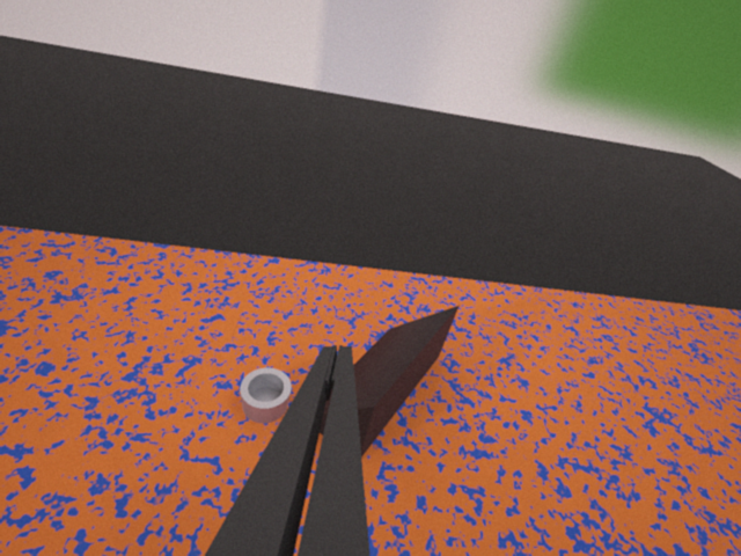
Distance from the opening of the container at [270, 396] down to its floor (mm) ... 13 mm
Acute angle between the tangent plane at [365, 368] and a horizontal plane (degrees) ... 50°
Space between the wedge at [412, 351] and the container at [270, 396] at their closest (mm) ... 10 mm
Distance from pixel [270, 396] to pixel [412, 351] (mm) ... 95 mm
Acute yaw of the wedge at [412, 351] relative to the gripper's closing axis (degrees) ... 57°
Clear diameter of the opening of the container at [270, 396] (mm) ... 21 mm
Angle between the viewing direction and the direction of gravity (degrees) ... 54°
